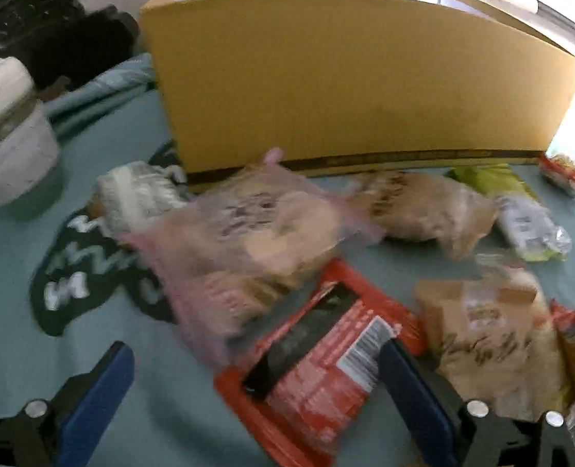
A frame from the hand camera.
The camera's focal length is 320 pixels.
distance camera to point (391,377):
98 mm
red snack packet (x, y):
(322,371)
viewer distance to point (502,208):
173 mm
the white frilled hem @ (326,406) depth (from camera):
Not in the image
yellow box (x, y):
(358,83)
